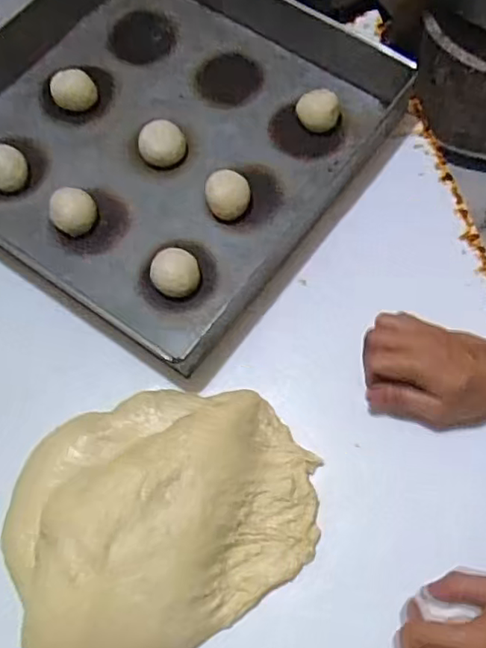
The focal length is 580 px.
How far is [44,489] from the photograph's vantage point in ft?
1.663

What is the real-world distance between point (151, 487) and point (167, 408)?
0.276 feet

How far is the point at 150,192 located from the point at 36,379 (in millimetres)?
232

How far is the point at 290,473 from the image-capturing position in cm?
50.8

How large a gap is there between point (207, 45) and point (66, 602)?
62.2cm

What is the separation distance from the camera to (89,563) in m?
0.446

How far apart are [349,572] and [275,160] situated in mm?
446

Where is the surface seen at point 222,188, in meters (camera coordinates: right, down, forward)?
(-0.018, -0.134, 0.631)

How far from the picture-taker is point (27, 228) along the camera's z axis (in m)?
0.650

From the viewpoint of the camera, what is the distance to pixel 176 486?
477mm

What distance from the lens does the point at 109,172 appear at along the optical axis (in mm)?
675

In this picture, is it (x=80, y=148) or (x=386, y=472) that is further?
(x=80, y=148)

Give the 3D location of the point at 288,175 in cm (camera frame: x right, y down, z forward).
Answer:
(5.3, -15.7, 66.5)

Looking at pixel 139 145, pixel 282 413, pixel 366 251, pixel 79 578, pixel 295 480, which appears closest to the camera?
pixel 79 578

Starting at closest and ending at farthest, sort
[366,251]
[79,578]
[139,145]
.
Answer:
[79,578] < [366,251] < [139,145]

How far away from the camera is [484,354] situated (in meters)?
0.491

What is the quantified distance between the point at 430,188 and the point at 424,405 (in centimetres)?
26.3

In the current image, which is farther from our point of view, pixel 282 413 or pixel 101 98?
pixel 101 98

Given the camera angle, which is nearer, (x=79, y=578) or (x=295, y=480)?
(x=79, y=578)

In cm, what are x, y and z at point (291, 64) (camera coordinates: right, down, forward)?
(6.1, -29.6, 72.8)

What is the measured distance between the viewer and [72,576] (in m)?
0.443

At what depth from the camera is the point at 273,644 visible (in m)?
0.540

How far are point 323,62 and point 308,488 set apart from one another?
0.491 m
